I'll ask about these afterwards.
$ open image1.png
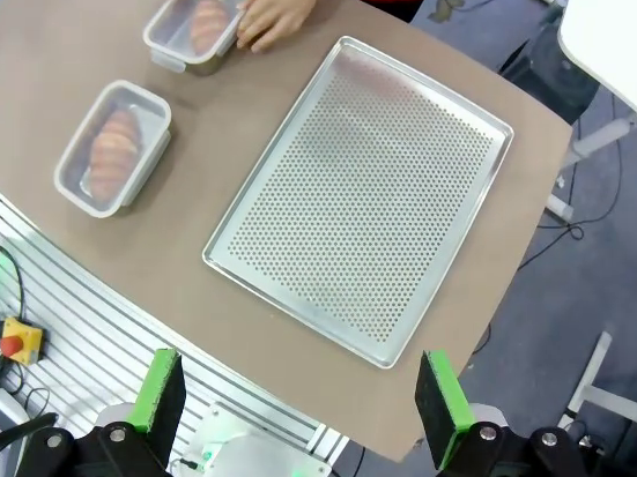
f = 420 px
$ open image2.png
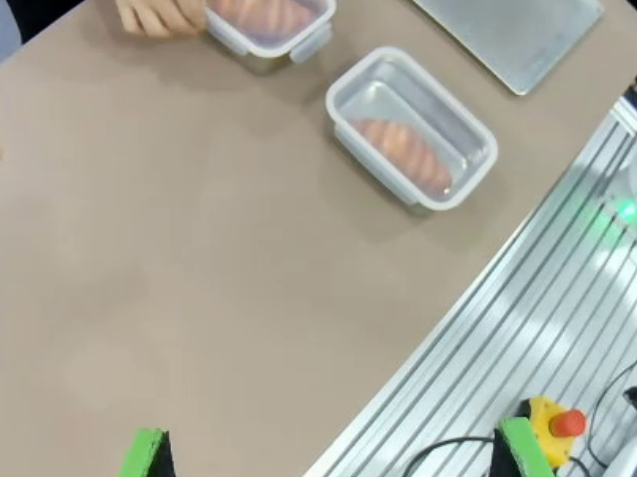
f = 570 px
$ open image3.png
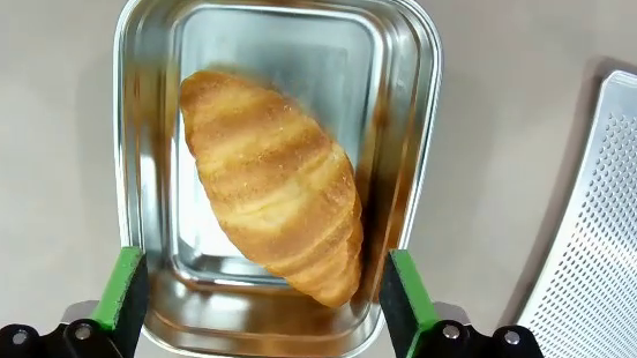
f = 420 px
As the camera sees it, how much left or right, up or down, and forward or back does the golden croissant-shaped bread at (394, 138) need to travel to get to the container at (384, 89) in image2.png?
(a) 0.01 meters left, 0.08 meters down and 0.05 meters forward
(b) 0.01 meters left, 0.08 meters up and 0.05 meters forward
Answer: (b)
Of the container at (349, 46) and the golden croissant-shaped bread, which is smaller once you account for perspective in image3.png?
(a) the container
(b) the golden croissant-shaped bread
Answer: (b)
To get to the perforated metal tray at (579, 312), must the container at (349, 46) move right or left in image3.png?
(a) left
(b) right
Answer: (b)
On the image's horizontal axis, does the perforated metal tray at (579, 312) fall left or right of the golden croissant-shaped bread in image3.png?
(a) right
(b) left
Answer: (a)
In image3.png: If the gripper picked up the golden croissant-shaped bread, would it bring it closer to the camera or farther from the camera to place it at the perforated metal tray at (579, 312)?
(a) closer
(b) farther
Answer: (b)
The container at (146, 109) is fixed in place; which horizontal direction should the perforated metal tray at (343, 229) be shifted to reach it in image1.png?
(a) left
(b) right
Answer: (a)
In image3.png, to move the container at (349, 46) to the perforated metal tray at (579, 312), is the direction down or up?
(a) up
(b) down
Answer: (b)
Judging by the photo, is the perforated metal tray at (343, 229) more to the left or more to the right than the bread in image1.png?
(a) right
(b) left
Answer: (a)
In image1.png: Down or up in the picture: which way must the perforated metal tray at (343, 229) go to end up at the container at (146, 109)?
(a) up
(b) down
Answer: (a)
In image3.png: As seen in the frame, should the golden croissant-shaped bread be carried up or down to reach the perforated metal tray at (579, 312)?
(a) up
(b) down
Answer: (b)
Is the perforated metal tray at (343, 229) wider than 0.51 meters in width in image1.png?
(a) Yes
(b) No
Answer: (b)
